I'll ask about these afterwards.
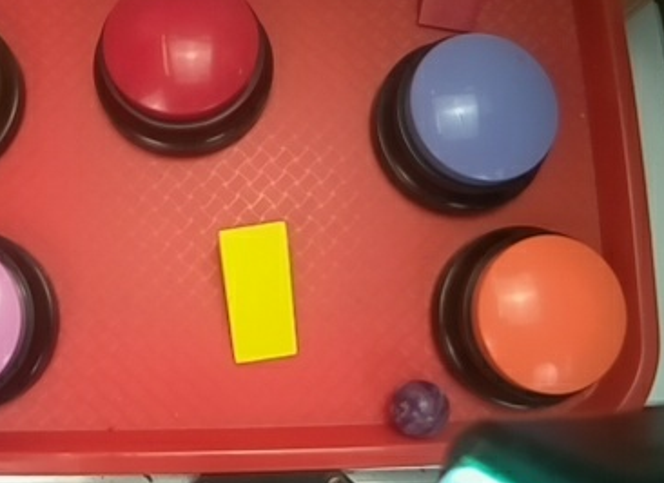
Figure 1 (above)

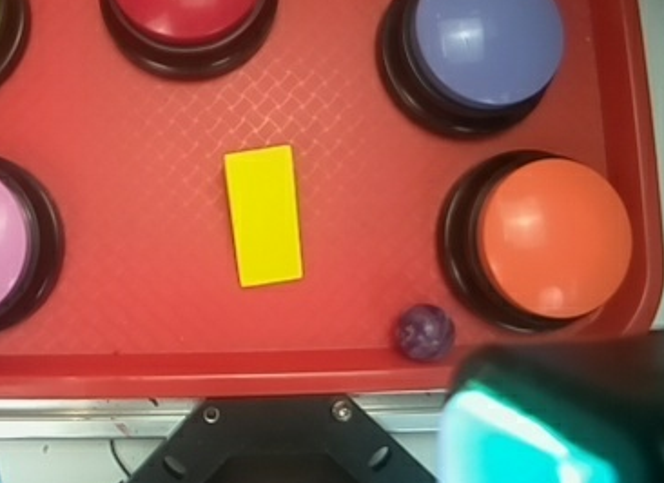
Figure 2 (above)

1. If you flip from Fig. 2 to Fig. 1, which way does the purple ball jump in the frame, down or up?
down
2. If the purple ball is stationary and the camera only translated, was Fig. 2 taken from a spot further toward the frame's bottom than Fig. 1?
yes
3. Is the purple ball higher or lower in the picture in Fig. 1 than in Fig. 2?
lower
